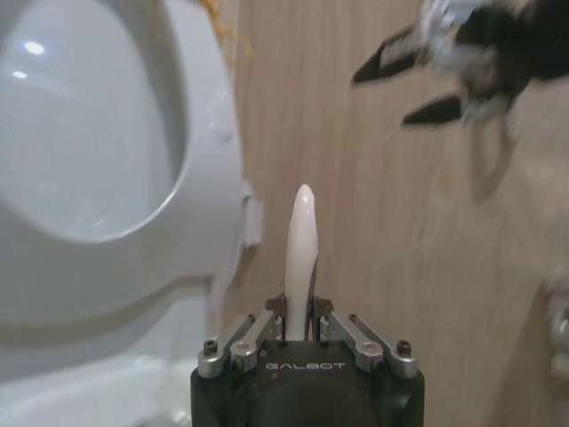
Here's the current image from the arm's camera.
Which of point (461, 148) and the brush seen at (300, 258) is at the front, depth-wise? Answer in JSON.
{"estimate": "brush seen at (300, 258)"}

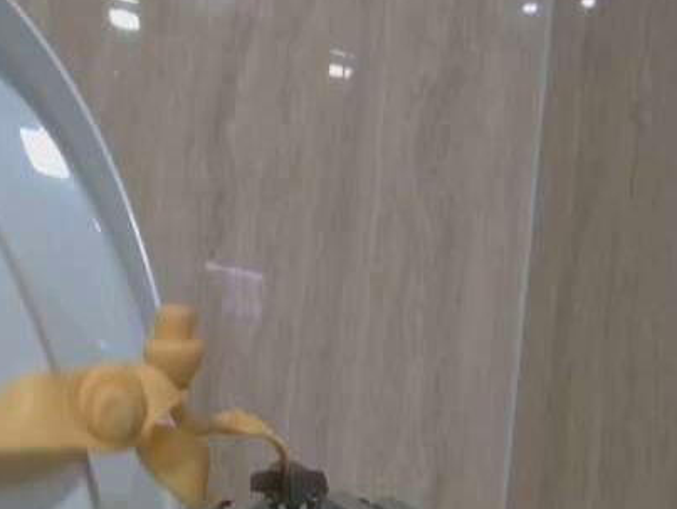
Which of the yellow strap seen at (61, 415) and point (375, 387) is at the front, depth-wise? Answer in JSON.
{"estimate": "yellow strap seen at (61, 415)"}

